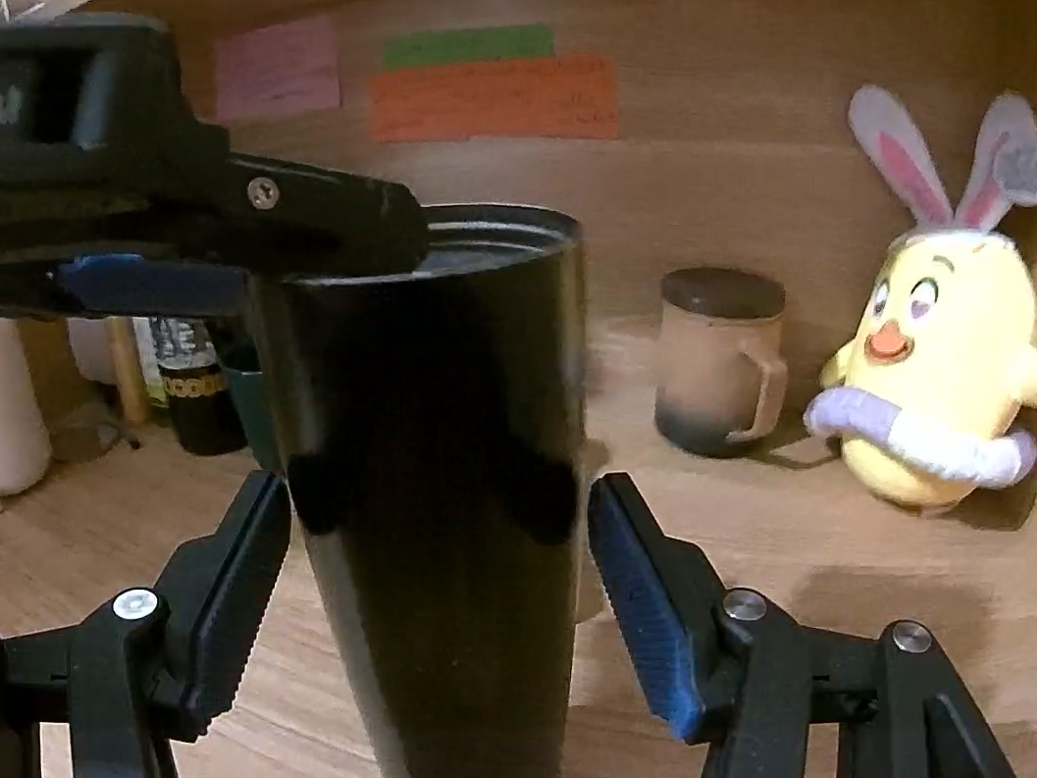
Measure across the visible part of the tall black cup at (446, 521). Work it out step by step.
Real size ≈ 5.5 cm
Edges: (305, 526), (576, 518)
Size in the image = √((576 − 305)² + (526 − 518)²) = 271 px
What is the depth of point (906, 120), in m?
0.30
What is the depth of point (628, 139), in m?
0.42
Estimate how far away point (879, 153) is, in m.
0.33
